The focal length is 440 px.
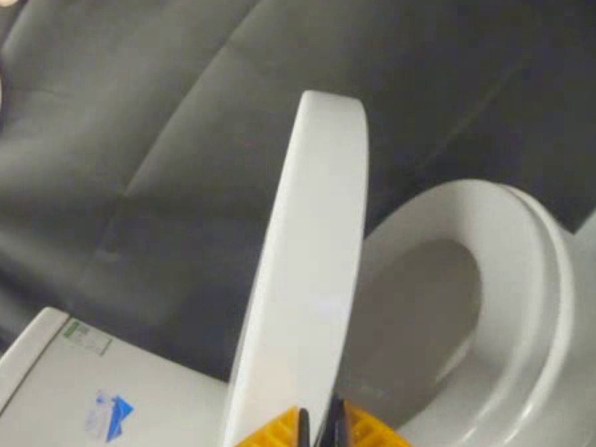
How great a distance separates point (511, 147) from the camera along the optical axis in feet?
2.070

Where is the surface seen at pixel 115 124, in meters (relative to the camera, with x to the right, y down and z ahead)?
(-0.293, -0.184, 0.642)

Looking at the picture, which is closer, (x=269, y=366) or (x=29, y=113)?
(x=269, y=366)

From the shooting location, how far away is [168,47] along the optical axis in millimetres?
584

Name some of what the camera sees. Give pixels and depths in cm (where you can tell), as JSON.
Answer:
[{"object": "seat ring", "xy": [511, 286]}, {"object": "tank", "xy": [63, 415], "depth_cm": 39.0}, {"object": "white toilet lid", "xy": [302, 269]}]

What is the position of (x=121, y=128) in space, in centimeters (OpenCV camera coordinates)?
(-28.2, -17.6, 64.4)

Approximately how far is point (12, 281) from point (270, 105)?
2.146 ft

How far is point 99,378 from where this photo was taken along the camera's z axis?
466 mm

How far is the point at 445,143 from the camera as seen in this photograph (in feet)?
2.079

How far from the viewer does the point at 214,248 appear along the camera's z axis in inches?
28.97

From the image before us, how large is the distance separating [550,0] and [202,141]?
0.621m

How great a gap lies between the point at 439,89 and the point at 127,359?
0.617 m

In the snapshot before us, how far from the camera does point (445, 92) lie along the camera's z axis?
59.7 cm

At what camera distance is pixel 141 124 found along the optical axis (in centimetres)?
64.1

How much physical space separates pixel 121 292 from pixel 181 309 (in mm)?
125

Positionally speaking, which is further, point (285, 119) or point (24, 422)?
point (285, 119)

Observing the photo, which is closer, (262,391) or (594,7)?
(262,391)

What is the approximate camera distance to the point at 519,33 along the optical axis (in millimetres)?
550
